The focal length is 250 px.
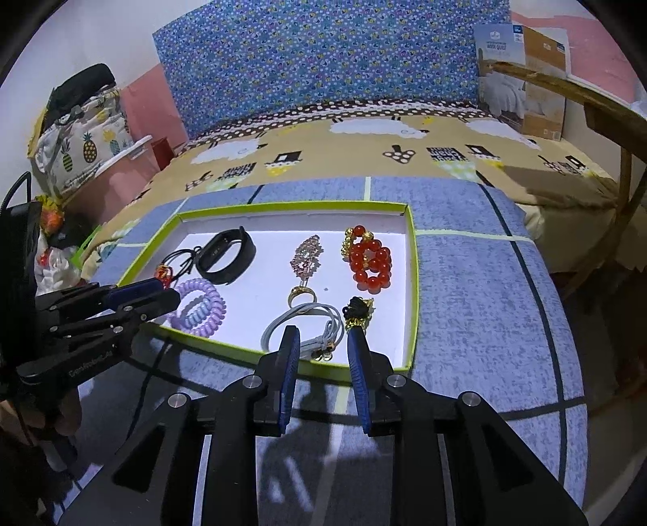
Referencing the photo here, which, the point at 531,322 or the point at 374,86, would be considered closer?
the point at 531,322

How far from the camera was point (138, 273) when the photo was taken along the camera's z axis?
225 millimetres

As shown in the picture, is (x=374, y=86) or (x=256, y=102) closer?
(x=374, y=86)

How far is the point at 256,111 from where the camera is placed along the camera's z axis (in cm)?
110.5

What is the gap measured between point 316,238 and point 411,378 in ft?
0.492

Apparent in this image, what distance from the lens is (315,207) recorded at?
23.5 cm

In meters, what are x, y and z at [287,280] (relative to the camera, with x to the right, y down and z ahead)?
(-0.029, 0.007, 0.209)

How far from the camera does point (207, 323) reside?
187 millimetres

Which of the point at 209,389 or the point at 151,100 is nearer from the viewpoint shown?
the point at 209,389

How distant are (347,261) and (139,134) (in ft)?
5.733

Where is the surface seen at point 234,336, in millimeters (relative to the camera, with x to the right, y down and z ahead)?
(-67, 49, 178)

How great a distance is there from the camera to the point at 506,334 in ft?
0.451

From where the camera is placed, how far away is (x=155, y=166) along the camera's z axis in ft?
3.168

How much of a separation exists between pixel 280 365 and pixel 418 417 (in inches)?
2.04

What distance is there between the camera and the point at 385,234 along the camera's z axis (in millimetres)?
229

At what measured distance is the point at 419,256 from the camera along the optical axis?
0.203m

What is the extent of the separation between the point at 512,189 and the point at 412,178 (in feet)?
0.911
